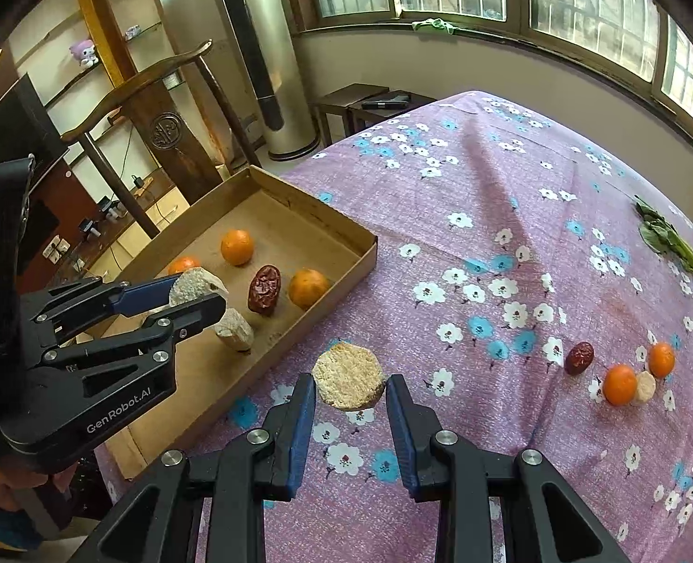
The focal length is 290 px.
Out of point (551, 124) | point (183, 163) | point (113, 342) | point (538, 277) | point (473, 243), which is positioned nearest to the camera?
point (113, 342)

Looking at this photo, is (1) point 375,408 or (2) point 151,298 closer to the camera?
(2) point 151,298

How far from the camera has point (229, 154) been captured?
71.56 inches

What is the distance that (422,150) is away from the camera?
37.9 cm

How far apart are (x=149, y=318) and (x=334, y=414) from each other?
14.4 cm

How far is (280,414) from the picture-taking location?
0.294 feet

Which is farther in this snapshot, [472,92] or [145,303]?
[472,92]

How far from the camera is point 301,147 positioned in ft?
6.119

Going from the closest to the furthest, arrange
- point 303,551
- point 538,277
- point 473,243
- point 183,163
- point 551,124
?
point 303,551 < point 538,277 < point 473,243 < point 551,124 < point 183,163

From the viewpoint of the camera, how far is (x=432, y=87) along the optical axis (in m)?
1.157

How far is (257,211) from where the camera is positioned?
1.082 ft

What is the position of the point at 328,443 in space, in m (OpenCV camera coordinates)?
(-0.013, 0.116, 0.185)

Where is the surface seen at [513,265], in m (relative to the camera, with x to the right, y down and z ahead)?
(0.155, -0.018, 0.238)

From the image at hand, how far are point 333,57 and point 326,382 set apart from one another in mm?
1910

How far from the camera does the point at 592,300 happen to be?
8.23 inches

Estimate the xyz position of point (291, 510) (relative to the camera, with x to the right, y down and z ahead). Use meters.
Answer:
(-0.040, 0.163, 0.157)

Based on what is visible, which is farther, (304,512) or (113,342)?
(304,512)

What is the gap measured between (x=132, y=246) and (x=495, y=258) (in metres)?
1.761

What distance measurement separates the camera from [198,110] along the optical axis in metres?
1.463

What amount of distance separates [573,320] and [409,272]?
167 mm

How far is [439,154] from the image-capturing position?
0.371 metres

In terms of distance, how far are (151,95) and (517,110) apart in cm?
84.0

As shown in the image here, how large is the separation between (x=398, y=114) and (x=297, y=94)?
0.876 metres
